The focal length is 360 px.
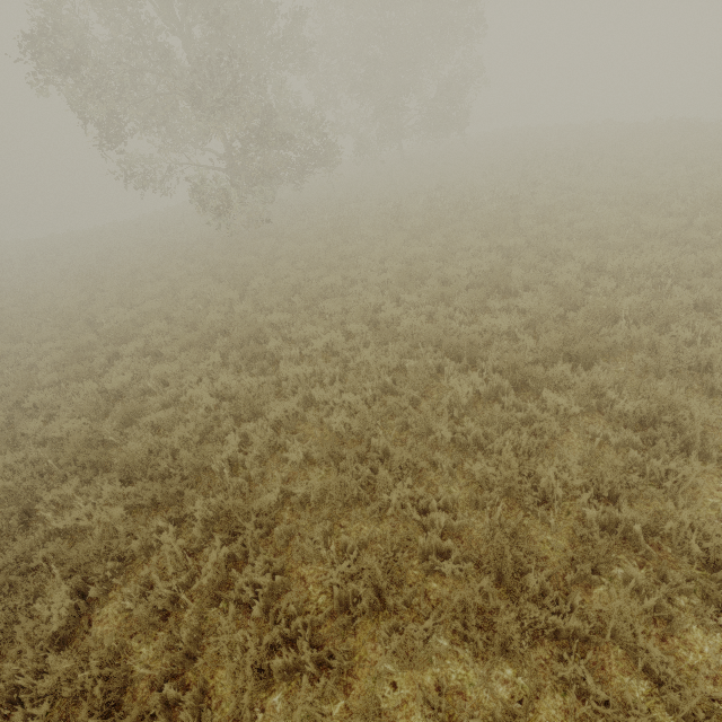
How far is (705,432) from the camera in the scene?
15.6 feet

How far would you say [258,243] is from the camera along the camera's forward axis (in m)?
15.4

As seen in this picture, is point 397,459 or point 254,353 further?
point 254,353

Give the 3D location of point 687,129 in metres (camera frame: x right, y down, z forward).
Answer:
(15.45, -10.97, 17.08)

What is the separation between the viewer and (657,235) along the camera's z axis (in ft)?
29.8

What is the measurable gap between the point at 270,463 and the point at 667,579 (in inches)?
195

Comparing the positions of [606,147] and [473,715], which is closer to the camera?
[473,715]

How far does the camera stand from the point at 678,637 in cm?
317

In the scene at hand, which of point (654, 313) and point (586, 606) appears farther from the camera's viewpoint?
point (654, 313)

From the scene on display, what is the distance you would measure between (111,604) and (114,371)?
556 cm

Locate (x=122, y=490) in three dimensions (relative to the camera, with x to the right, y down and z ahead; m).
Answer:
(-3.57, 1.93, 5.39)

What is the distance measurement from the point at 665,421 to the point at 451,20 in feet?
96.4

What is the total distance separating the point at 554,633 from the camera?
3.25 m

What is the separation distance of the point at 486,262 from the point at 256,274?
7442mm

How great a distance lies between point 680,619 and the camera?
128 inches

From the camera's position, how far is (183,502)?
4.90 metres

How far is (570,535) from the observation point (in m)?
4.02

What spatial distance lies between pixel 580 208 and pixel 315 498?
12.8m

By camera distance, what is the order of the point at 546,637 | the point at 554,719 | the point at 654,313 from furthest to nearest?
the point at 654,313 → the point at 546,637 → the point at 554,719

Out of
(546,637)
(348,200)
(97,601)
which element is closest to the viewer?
(546,637)
